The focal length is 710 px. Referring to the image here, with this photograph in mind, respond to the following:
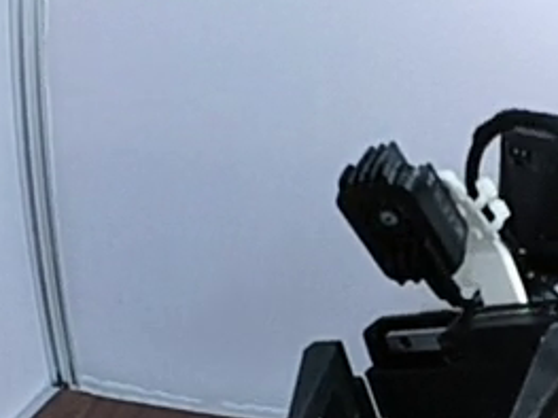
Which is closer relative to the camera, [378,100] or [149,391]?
[378,100]

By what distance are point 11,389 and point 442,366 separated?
2.408 feet

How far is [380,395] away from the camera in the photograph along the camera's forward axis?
0.322 metres

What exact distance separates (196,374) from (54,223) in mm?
274

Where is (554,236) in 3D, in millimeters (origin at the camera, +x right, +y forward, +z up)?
(130, 320, -13)

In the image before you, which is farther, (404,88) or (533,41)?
(404,88)

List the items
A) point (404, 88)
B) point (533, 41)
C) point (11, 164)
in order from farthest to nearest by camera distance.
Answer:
point (11, 164)
point (404, 88)
point (533, 41)

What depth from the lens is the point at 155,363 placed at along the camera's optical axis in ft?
3.089

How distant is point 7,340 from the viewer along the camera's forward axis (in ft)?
2.858

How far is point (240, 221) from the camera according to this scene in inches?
33.40

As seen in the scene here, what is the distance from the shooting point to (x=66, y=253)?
0.941 meters

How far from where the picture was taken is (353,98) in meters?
0.770

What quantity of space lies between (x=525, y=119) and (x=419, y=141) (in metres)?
0.440

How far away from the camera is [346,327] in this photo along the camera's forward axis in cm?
84.1

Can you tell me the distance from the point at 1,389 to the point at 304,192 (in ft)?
1.505

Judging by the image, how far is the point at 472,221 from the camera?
0.277m

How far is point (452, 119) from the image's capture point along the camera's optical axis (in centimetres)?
74.2

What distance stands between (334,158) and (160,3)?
0.274 m

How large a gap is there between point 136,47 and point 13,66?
6.57 inches

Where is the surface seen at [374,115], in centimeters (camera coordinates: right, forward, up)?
(10.2, 76.7, 10.1)

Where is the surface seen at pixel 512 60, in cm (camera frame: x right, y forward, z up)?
(24.0, 70.7, 15.7)

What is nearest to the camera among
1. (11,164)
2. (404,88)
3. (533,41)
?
(533,41)
